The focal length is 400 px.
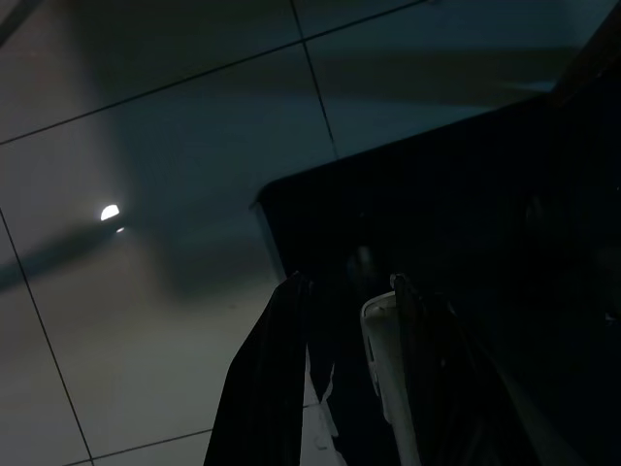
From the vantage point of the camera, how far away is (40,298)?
67.8 cm

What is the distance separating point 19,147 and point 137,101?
0.222m

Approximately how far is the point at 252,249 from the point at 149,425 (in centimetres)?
37.8

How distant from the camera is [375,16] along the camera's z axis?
602 mm

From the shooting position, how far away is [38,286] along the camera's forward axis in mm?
676

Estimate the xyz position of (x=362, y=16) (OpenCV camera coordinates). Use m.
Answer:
(0.070, -0.331, 0.602)

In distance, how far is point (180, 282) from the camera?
659 millimetres

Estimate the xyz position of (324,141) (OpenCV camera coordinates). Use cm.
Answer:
(1.2, -14.1, 62.0)

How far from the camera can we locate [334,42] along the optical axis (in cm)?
60.8

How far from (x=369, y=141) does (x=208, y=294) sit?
1.202 feet

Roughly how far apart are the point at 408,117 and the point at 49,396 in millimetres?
792

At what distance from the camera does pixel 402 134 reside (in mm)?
612

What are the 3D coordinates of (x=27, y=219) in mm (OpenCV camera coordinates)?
(-499, -18, 664)

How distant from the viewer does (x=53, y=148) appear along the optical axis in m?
0.651

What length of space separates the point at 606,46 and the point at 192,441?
832 mm

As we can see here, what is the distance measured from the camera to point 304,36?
610 millimetres

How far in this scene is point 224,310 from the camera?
0.659 meters

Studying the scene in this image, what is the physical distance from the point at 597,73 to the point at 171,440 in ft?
2.808
